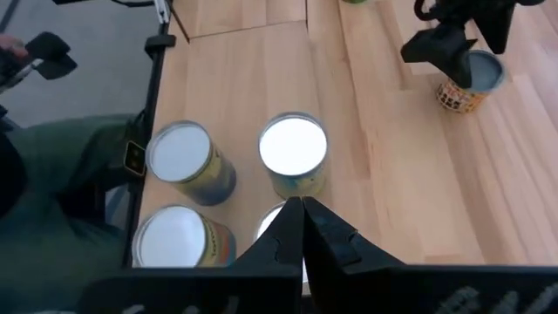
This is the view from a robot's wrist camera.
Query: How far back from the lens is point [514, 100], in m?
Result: about 0.406 meters
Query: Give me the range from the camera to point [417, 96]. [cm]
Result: about 42.9 centimeters
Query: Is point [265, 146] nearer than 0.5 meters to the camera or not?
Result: yes
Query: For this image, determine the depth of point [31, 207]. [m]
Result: about 0.607 meters
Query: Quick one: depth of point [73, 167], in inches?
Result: about 25.9 inches
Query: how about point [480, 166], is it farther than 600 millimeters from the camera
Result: no
